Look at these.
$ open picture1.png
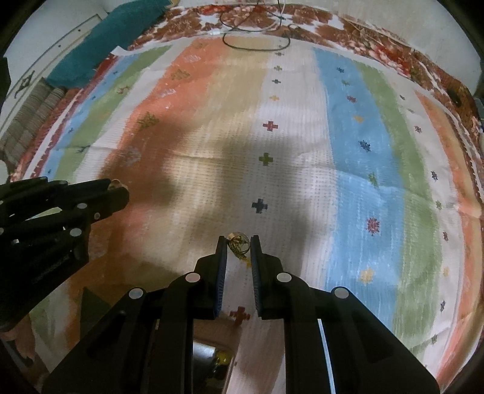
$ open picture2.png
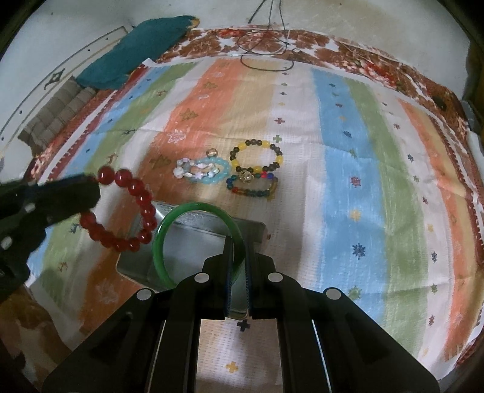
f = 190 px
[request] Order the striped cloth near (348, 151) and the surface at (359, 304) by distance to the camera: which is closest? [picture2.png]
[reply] The surface at (359, 304), it seems.
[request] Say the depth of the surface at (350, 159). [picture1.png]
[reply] Depth: 21 cm.
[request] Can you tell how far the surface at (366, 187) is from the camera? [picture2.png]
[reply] The camera is 25 cm from the surface at (366, 187).
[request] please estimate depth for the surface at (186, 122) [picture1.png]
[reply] It's roughly 24 cm from the lens.
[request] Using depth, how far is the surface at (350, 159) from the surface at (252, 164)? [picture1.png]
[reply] roughly 13 cm
